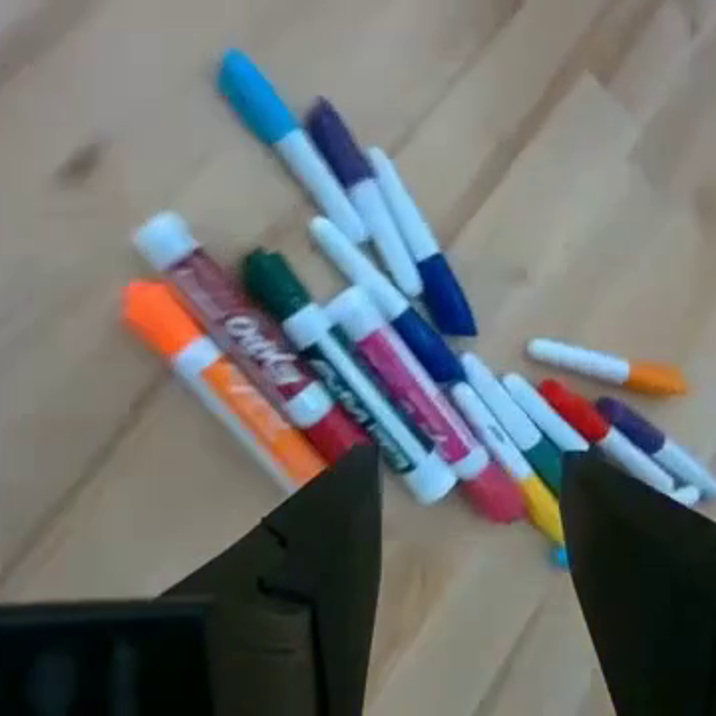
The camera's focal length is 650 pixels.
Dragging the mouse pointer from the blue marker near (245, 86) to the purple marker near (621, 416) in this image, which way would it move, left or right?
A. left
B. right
B
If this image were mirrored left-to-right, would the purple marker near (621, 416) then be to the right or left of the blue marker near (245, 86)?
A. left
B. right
A
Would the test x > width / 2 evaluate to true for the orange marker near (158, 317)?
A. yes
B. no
B
